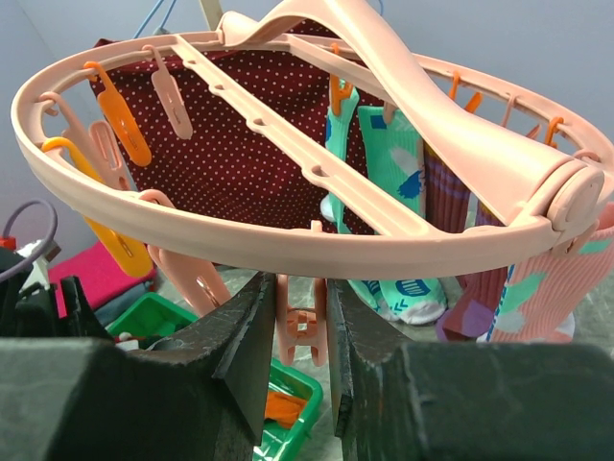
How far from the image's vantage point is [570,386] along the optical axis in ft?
0.10

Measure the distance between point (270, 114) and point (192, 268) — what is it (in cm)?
9.5

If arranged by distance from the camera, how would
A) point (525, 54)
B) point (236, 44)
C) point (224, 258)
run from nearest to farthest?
1. point (224, 258)
2. point (236, 44)
3. point (525, 54)

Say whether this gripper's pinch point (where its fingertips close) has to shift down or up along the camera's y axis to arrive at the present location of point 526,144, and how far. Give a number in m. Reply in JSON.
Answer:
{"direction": "up", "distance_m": 0.049}

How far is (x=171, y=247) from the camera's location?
0.12m

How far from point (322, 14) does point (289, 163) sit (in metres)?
0.37

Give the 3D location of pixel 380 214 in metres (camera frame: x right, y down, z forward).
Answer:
(0.023, -0.005, 0.130)

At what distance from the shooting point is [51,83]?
0.21 meters

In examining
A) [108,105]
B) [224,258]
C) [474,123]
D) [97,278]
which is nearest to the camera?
[224,258]

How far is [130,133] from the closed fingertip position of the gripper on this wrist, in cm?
19.7

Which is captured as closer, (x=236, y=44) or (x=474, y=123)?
(x=474, y=123)

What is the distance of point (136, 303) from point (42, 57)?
0.61 meters

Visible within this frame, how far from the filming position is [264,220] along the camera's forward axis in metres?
0.63

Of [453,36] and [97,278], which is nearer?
[453,36]

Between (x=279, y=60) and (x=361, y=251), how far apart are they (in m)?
0.45

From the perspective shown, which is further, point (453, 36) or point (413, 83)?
point (453, 36)

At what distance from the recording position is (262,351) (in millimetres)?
110

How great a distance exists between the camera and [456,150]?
0.485 feet

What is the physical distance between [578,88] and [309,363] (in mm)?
544

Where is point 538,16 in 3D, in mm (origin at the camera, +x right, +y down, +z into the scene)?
(290, -275, 481)

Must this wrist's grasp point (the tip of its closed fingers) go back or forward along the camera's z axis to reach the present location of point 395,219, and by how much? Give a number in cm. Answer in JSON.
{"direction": "back", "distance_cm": 2.3}

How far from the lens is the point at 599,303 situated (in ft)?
1.71

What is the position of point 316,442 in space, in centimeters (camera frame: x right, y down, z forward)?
(0.2, 26.5, 46.6)

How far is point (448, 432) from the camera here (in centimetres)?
2.9

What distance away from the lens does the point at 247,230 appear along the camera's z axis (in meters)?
0.10

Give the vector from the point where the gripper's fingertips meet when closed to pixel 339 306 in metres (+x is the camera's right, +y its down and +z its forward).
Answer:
(0.012, 0.002, -0.049)

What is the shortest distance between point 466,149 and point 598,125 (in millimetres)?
546
